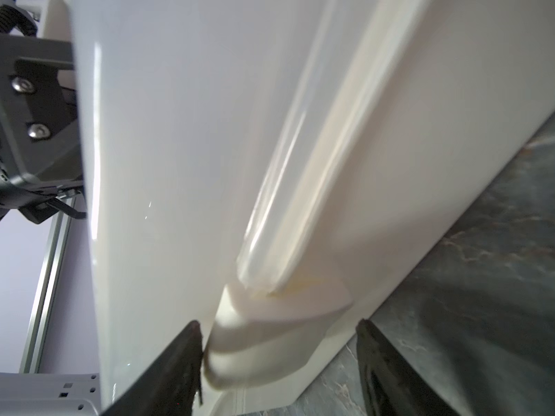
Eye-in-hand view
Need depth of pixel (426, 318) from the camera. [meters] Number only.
0.096
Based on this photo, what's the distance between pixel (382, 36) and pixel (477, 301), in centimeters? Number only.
8.6
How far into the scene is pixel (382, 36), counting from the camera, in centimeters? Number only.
4.2
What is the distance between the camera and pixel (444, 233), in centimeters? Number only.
9.4
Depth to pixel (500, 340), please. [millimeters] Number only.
74
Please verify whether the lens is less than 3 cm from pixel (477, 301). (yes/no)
No
